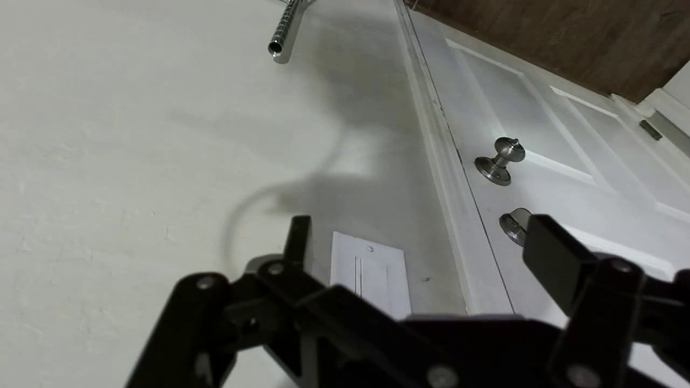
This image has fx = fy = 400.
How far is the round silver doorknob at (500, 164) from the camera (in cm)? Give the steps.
Real size ≈ 7.5 cm
Opposite edges: (486, 177), (521, 145)
Size in pixels = √((521 - 486)² + (177 - 145)²) = 47 px
Distance from the camera = focal length × real size / size in pixels = 400 × 7.5 / 47 = 63.8 cm
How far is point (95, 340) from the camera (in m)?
0.256
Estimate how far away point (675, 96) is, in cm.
152.1
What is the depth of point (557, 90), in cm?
133.9
